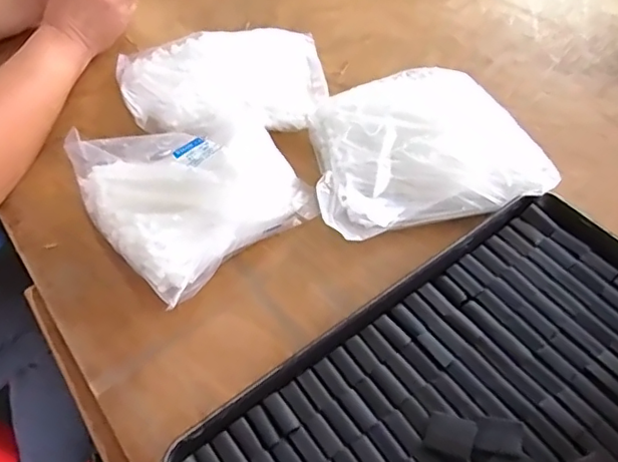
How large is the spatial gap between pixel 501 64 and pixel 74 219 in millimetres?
496

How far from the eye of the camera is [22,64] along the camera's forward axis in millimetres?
635

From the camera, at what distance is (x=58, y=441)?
0.92 metres

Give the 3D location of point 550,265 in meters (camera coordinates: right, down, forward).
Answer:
(0.198, 0.028, 0.460)

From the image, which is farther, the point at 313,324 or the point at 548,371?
the point at 313,324

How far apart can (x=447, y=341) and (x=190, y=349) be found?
207 millimetres

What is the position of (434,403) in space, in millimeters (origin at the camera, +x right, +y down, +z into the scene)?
(90, 123, 402)

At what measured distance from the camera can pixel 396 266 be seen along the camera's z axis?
0.49 meters

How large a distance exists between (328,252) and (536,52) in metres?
0.37

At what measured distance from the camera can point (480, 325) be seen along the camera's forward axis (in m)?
0.44

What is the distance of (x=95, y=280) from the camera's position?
522 mm

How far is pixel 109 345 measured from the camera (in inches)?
19.07

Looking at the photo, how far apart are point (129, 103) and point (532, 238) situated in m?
0.43

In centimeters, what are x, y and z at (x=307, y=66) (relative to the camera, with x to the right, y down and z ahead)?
(-0.2, -19.2, 65.7)

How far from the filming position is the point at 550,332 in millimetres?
426

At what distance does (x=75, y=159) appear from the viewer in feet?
1.83

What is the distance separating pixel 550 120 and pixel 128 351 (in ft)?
1.54

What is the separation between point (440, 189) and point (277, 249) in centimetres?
15.7

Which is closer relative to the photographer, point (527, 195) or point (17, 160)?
point (527, 195)

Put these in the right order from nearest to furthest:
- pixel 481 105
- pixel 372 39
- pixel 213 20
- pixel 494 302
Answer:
1. pixel 494 302
2. pixel 481 105
3. pixel 372 39
4. pixel 213 20

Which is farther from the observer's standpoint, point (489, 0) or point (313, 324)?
point (489, 0)

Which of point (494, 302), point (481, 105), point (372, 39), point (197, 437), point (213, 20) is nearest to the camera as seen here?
point (197, 437)

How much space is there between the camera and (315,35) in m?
0.72
